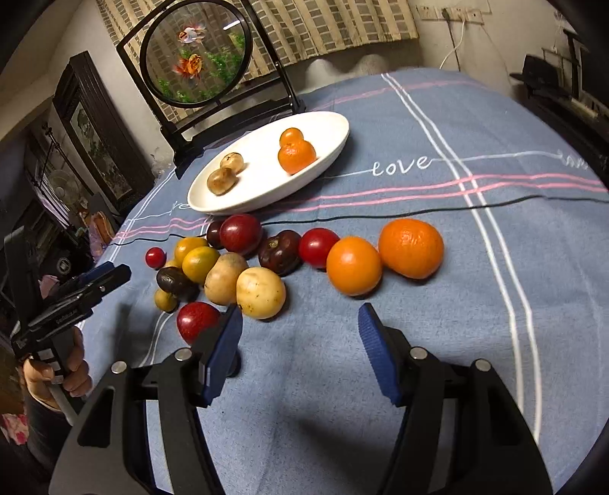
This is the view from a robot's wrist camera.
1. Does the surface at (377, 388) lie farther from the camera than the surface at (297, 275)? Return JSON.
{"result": false}
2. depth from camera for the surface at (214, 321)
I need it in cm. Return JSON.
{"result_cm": 16.5}
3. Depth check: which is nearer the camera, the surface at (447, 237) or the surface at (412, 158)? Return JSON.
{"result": "surface at (447, 237)"}
